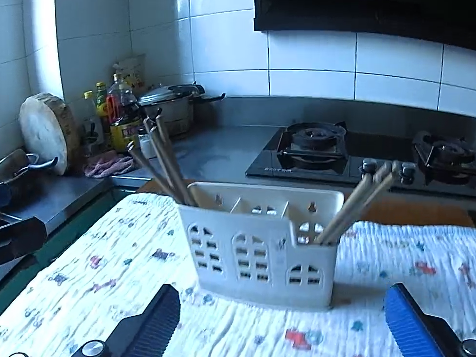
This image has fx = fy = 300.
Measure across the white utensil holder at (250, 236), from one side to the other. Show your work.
Physical size ≈ 15.6 cm
Edge pixels: (252, 303), (262, 185)
Apparent size = √((262 - 252)² + (303 - 185)²) = 118 px
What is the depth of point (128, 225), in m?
0.559
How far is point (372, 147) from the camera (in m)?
0.946
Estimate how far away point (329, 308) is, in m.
0.376
